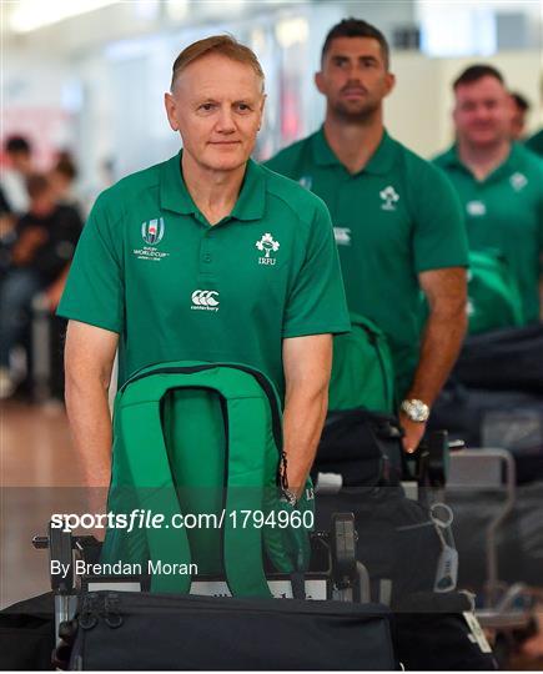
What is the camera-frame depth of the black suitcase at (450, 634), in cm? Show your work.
Edges: (392, 640), (487, 640)
Actual span across the line of sight ~ 21.1 cm
Span in pixels = 487 - 392 = 95 px
Focal length ~ 3360 px
Depth = focal length * actual span / span in pixels = 3360 * 21.1 / 95 = 746.3 cm
